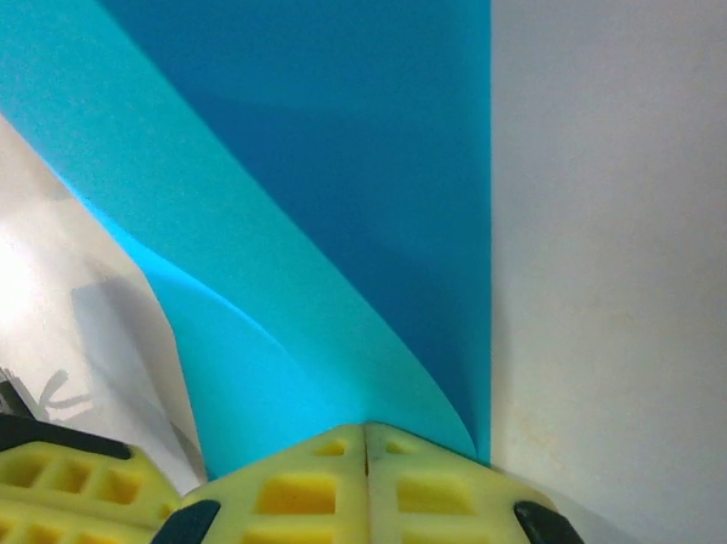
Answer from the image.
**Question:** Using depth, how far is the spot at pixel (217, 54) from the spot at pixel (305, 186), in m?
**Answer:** 0.025 meters

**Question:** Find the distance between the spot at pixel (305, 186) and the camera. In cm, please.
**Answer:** 7.7 centimeters

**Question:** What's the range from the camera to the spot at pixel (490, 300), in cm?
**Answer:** 6.6 centimeters

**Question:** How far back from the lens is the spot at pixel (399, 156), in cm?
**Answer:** 6.6 centimeters

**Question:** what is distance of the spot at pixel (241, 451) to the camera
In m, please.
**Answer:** 0.134 meters

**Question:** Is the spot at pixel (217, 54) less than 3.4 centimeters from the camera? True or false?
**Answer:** false

